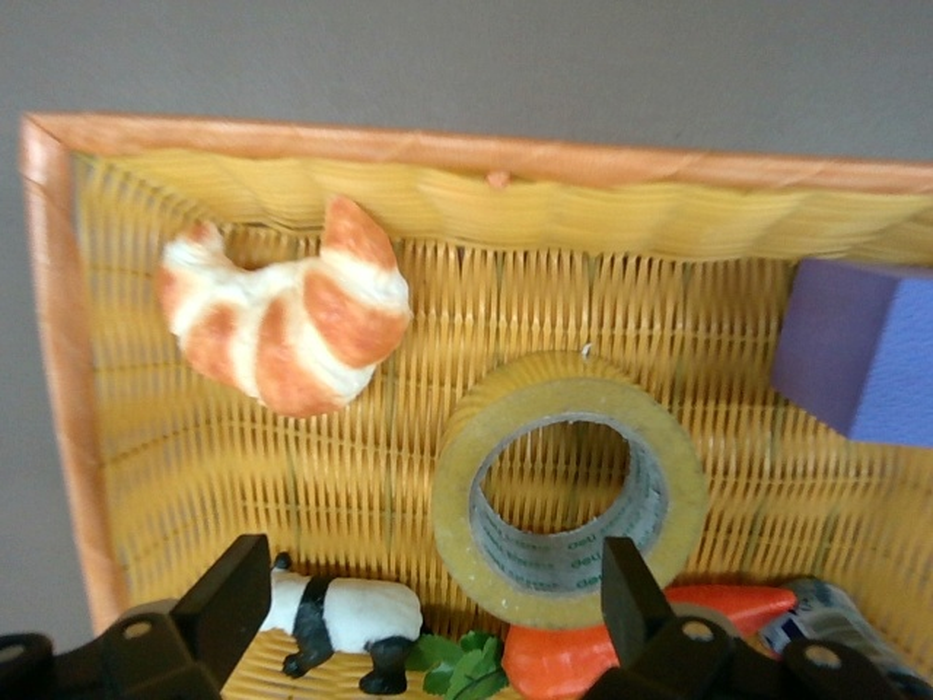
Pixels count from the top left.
the move, not forward, that aims the claw at the basket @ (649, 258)? Give it in millimeters. Answer: 90 mm right, 98 mm up
Looking at this frame, should the TCP go left to align with the tape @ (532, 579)? Answer: No
does the croissant fall within 78 mm of gripper tips Answer: No
From the camera's perspective on the wrist, up or down to point at the tape? Answer: Down
The basket: how far in front of the fingers, along the direction the hand points? Give it in millimeters. Answer: 98 mm
Find the distance between the tape and the camera. Give it in millimeters. Answer: 249 mm
